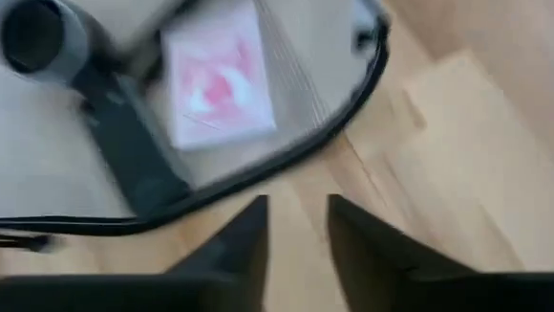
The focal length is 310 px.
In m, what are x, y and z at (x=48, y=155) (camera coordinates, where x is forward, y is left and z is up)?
(0.242, 0.182, 0.000)

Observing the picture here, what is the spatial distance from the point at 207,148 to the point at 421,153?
0.446ft

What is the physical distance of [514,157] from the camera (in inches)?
6.78

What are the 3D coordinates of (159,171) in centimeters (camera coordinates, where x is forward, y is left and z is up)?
(20.6, 7.8, -1.1)

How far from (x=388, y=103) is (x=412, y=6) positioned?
0.07 m

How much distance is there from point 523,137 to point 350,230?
152 millimetres

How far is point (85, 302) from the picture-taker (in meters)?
0.04

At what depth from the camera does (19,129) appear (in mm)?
254

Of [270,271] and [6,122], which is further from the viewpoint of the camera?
[6,122]

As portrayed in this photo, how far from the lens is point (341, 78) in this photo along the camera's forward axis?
0.20 meters

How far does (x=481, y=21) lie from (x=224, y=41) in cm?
16.8

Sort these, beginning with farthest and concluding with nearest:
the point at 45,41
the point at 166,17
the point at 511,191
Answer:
1. the point at 166,17
2. the point at 45,41
3. the point at 511,191

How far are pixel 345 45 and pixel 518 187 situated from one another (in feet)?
0.43

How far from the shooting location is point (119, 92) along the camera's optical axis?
0.730 feet

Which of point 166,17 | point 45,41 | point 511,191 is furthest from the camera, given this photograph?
point 166,17

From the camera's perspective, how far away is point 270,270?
188 mm

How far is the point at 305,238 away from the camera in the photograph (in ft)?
0.61

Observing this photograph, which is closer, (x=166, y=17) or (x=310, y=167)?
(x=310, y=167)

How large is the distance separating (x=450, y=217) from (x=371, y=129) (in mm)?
66

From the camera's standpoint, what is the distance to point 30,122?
0.25 meters

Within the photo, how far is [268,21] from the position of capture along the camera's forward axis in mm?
223

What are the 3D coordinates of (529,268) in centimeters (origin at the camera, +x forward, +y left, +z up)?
(16.0, -13.0, -5.8)

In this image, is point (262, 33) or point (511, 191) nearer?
point (511, 191)
